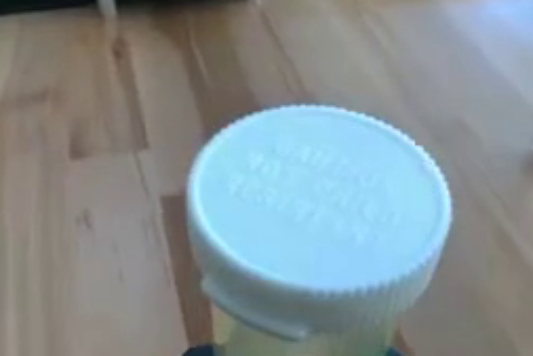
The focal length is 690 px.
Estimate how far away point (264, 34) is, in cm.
45.1
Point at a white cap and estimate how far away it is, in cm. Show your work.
Position in the image: (319, 188)
Edges: (193, 239), (448, 196)
Size in the image = √((448 - 193)² + (239 - 196)²) = 259 px
Real size ≈ 2.7 cm
Depth = focal length × real size / size in the image = 690 × 2.7 / 259 = 7.2 cm
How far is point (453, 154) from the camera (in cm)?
35.9
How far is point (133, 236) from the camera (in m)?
0.323
